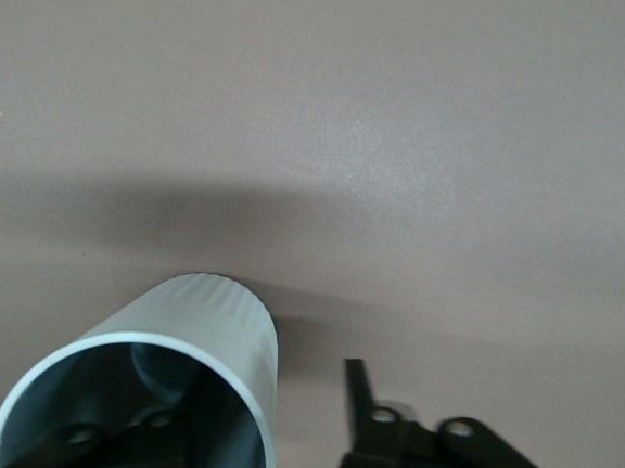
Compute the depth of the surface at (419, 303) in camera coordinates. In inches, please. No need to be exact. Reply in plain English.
The surface at (419, 303) has a depth from the camera of 8 inches.
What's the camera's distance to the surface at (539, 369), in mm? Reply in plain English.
The camera is separated from the surface at (539, 369) by 214 millimeters.
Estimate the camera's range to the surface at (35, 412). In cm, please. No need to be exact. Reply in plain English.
From the lens, the surface at (35, 412) is about 14 centimeters away.
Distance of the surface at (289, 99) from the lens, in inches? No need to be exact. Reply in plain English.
From the viewpoint of this photo, the surface at (289, 99) is 8 inches away.
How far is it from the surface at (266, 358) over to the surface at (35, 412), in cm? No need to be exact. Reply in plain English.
The straight-line distance between the surface at (266, 358) and the surface at (35, 412) is 8 centimeters.
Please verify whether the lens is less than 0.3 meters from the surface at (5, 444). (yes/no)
Yes.
